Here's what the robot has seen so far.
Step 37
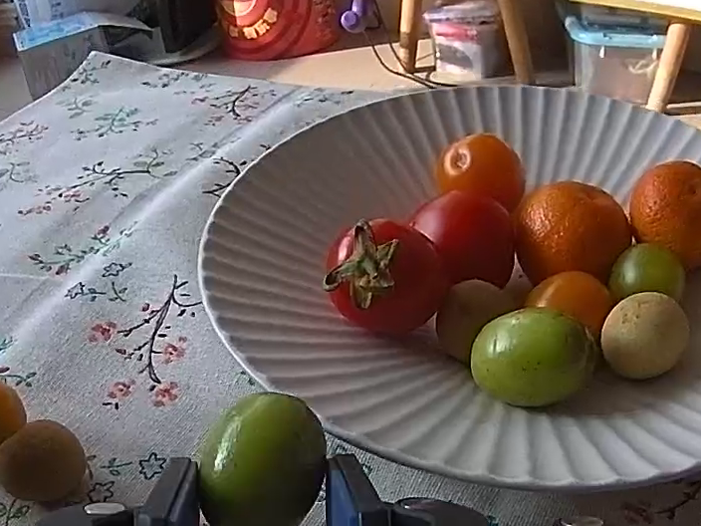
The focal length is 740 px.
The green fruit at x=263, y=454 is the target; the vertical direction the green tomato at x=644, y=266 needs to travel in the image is down.
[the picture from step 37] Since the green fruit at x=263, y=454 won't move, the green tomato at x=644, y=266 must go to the left in the image to meet it.
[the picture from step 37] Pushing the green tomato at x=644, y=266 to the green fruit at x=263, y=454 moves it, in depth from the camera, closer
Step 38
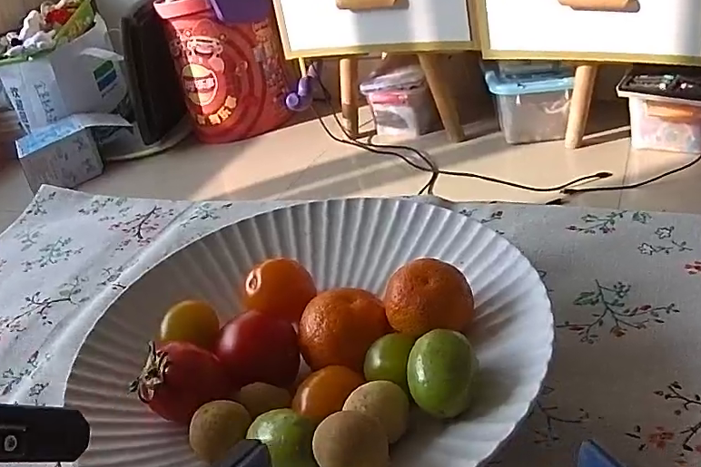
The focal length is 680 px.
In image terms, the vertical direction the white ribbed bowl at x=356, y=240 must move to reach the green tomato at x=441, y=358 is down.
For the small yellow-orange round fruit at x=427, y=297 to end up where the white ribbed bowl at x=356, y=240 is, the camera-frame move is 35 mm to the left, 28 mm up and 70 mm forward.
